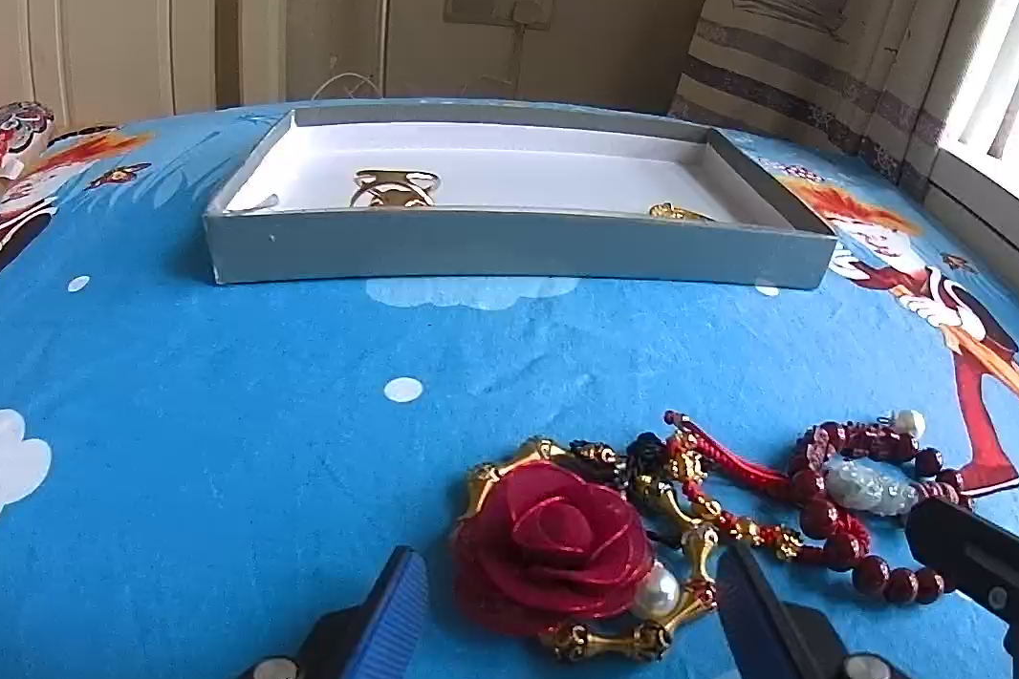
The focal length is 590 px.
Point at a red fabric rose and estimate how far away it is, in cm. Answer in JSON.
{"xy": [555, 548], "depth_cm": 12.5}
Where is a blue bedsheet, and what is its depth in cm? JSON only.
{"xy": [125, 470], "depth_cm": 14.6}
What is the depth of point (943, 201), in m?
0.460
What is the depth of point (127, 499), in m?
0.139
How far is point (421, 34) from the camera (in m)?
0.801
